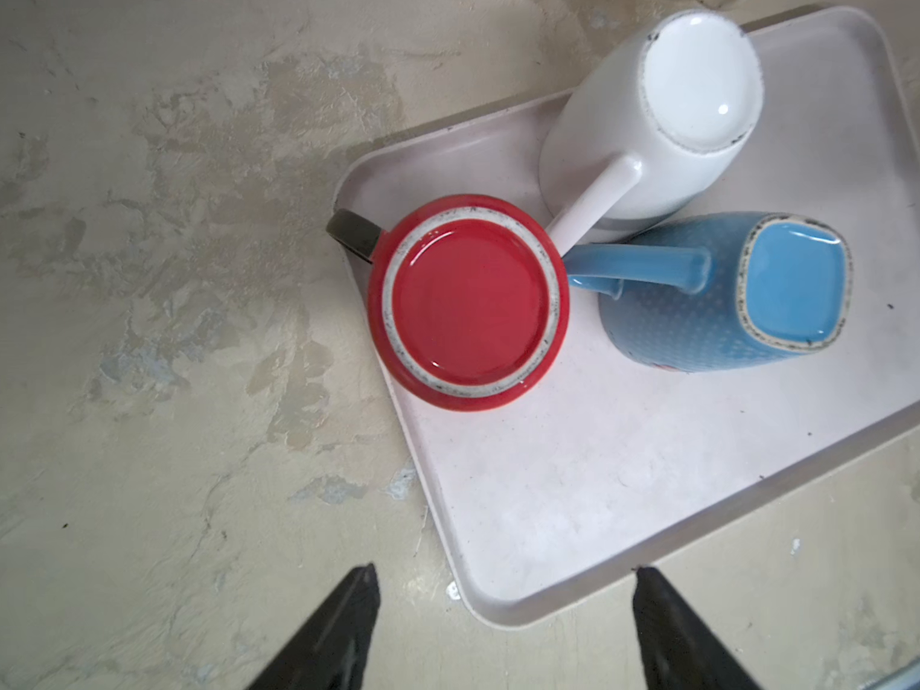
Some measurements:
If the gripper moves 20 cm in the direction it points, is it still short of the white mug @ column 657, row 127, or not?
no
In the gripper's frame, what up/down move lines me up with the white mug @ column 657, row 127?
up 0.080 m
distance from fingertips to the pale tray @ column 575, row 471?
0.165 m
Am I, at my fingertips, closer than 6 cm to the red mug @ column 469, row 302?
no
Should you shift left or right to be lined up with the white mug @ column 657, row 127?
right
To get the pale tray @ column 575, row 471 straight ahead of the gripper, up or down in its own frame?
down
